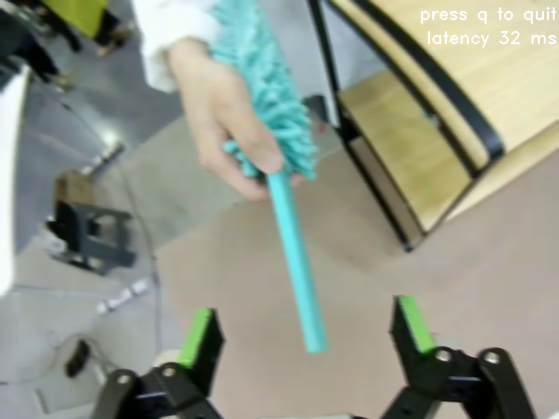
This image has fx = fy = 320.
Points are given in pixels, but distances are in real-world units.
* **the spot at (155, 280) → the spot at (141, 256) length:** 17.0 cm
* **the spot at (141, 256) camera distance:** 162.4 cm
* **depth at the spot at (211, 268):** 53.3 cm
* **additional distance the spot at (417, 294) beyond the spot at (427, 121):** 10.5 cm
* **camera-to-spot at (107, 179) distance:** 192.6 cm
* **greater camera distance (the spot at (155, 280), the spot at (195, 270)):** The spot at (155, 280)
